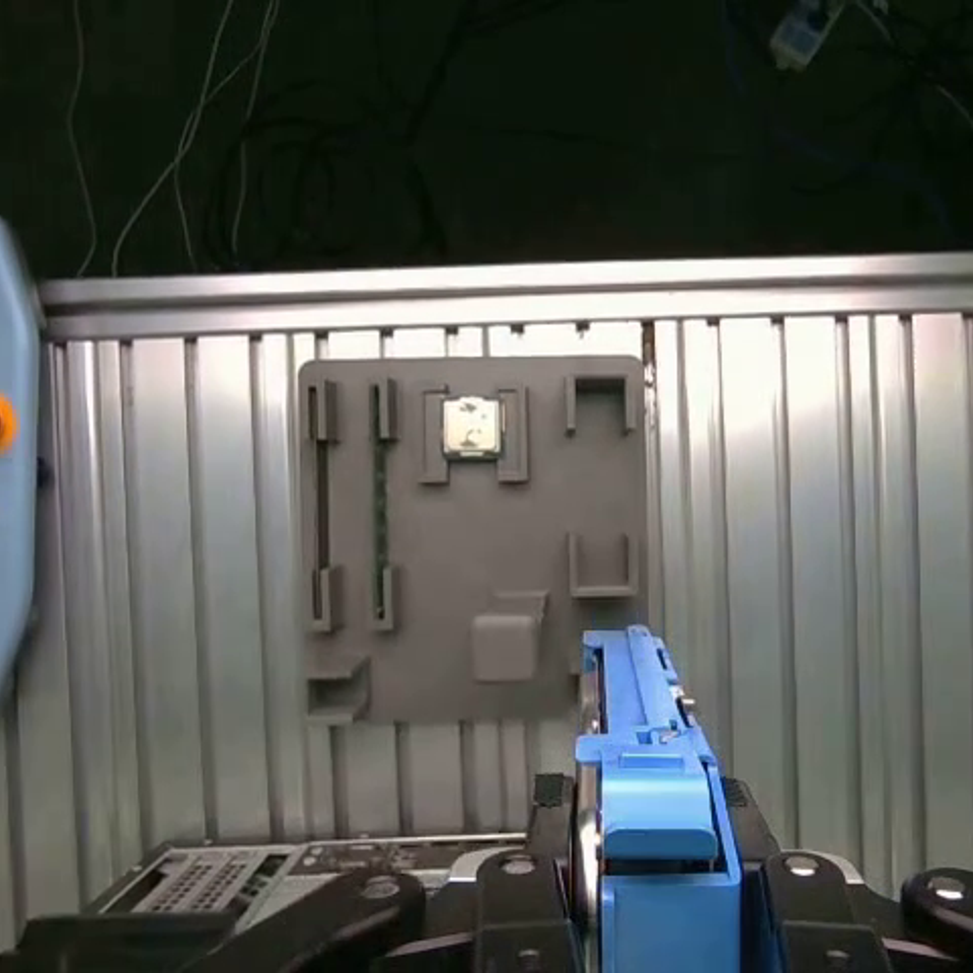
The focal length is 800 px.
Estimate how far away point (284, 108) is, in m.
1.319
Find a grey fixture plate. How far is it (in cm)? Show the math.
Pixel: (477, 550)
Endpoints: (471, 359), (471, 720)
Apparent size = 720 - 359 = 361 px
True size ≈ 21.8 cm
Distance = focal length × true size / apparent size = 800 × 21.8 / 361 = 48.3 cm
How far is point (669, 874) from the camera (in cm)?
12.1
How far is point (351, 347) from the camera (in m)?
0.488
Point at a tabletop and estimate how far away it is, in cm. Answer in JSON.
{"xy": [959, 607], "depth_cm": 49.8}
